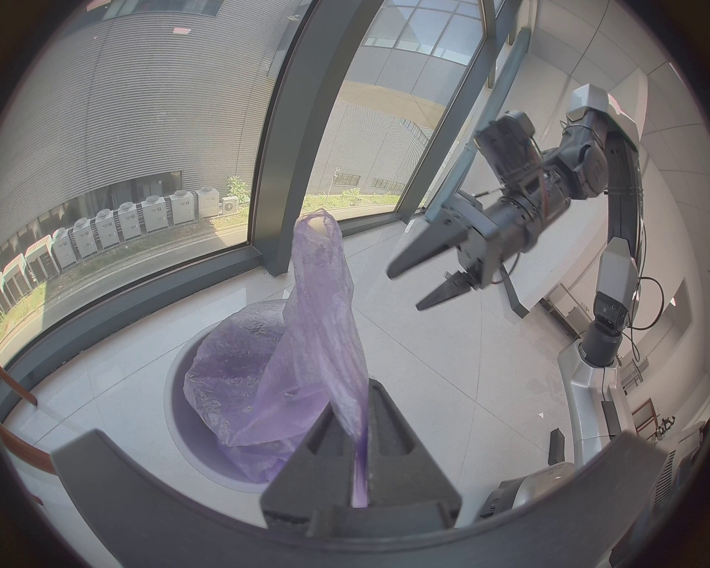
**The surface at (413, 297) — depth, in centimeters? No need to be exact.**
90 centimeters

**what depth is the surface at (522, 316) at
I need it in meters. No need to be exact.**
1.42 meters

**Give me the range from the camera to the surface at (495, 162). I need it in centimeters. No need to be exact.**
14 centimeters

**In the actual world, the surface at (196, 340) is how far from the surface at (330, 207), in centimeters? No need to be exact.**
90 centimeters

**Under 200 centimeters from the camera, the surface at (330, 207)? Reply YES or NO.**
YES

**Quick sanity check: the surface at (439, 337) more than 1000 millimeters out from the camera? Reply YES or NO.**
NO

